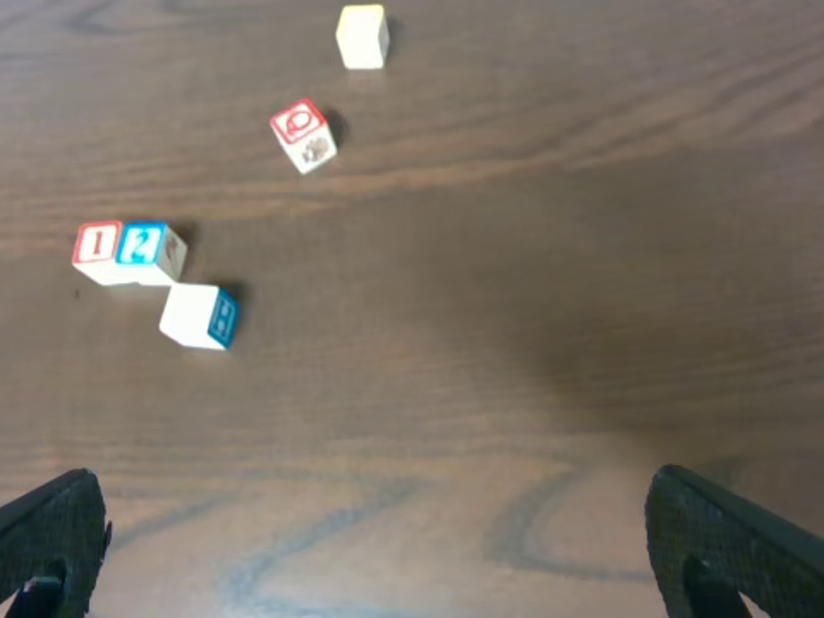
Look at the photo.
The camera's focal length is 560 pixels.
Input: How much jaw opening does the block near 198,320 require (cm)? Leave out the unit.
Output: 4.3
